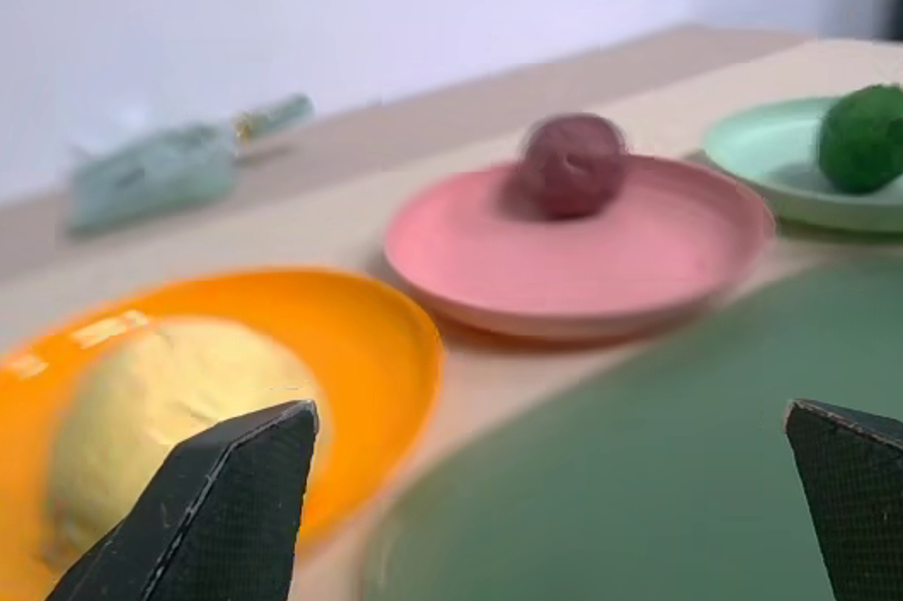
[request] The maroon fruit seen at (571, 171) less wide than 28 mm?
A. No
B. Yes
[reply] A
